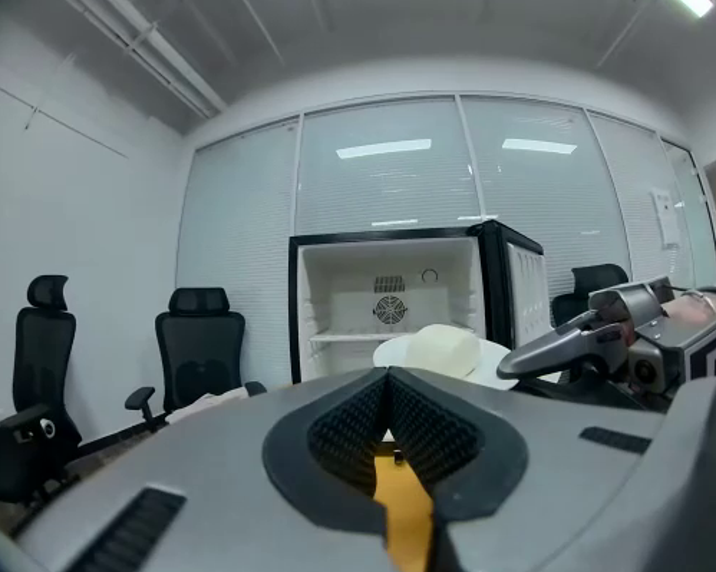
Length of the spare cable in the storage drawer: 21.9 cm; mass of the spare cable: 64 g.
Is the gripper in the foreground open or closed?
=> It is closed.
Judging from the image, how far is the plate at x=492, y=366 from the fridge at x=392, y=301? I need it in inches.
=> About 16.3 inches, straight-line.
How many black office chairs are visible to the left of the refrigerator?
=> There are two black office chairs to the left of the refrigerator.
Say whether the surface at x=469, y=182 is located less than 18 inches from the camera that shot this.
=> no
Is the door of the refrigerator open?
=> Yes, the door of the refrigerator is open.
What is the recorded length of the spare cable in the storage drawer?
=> The recorded length of the spare cable is 21.9 cm.
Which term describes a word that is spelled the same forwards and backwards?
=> Such a word is called a palindrome.
